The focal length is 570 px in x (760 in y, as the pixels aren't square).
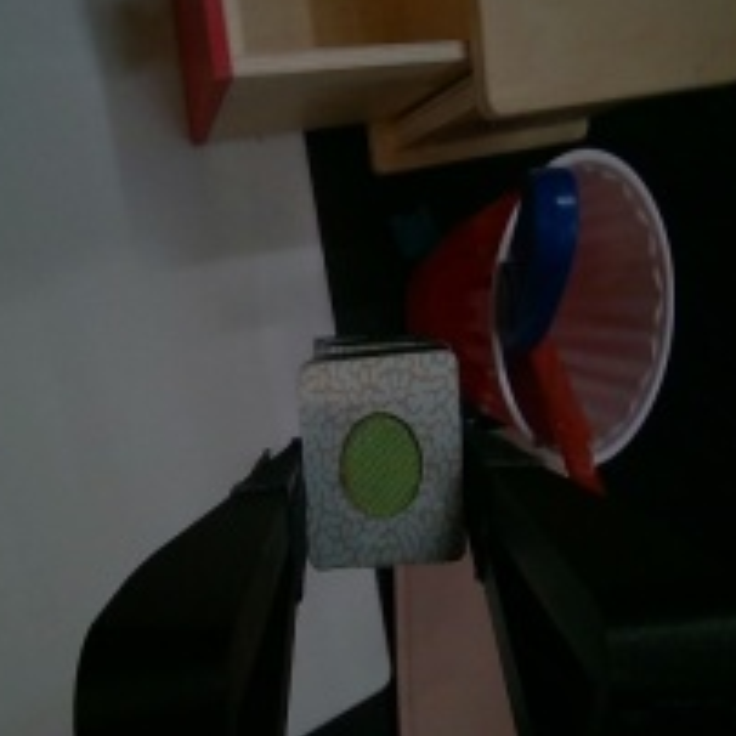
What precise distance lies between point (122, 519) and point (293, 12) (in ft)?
0.69

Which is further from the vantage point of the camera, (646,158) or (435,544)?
(646,158)

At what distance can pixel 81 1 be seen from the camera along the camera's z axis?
0.26 metres

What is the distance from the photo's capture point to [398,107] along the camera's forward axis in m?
0.29

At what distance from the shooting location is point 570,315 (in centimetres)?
31.7

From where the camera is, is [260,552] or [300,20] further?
[300,20]

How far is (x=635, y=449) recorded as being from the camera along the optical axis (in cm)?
44.0

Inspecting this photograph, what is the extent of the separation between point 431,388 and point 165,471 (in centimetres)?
19.1

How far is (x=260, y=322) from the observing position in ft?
0.98

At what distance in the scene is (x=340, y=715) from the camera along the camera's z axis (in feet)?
1.10

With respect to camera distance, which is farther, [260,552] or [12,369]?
[12,369]

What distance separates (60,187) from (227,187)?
7.7 cm

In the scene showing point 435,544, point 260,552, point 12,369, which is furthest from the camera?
point 12,369

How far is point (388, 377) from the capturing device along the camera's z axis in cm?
13.6

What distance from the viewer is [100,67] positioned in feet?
0.85

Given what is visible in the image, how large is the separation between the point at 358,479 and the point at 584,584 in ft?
0.22

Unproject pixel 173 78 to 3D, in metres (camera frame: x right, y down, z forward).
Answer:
(-0.095, -0.105, 0.276)

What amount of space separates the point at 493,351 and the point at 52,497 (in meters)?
0.21

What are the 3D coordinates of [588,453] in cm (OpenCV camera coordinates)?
(10.5, 3.1, 27.2)

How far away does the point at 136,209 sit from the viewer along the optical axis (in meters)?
0.27

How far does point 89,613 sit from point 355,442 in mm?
205

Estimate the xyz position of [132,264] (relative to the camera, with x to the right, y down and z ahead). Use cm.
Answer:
(-11.1, -3.7, 26.8)

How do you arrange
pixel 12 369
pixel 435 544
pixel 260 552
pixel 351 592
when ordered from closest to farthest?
pixel 260 552 < pixel 435 544 < pixel 12 369 < pixel 351 592
